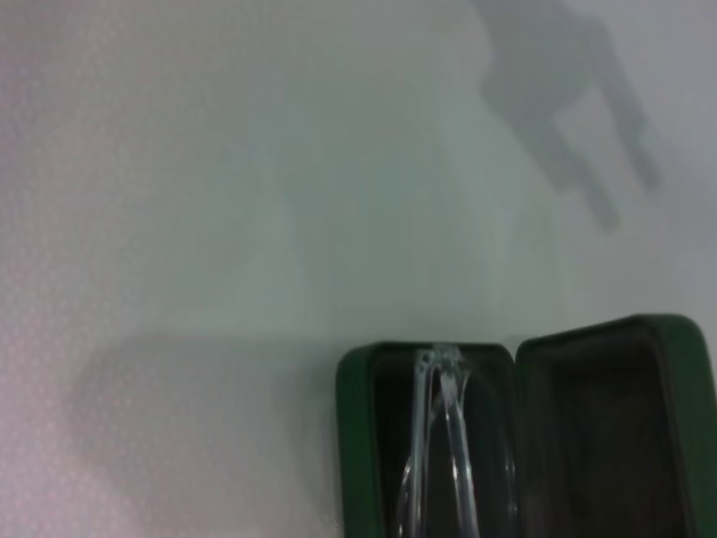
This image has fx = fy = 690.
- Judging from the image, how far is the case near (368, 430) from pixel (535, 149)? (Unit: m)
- 0.154 m
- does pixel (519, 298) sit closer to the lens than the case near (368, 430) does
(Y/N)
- N
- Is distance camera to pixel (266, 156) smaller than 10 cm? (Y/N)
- N
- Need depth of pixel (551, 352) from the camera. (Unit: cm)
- Maybe 21.2 cm.
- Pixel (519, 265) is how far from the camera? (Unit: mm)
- Roughly 268 mm from the viewpoint.
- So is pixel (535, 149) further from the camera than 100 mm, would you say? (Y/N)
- Y
